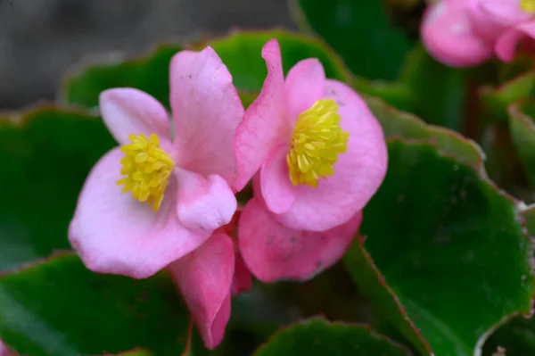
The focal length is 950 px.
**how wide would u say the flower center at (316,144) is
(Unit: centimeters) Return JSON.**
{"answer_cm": 0.8}

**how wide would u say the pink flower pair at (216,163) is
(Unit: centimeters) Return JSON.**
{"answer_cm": 4.6}

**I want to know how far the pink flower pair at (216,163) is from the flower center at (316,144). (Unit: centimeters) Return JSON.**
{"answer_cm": 1.4}

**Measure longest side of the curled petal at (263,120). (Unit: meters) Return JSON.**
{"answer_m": 0.020}

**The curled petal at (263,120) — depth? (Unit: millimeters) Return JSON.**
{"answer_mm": 126}

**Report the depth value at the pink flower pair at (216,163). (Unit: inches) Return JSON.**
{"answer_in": 5.2}

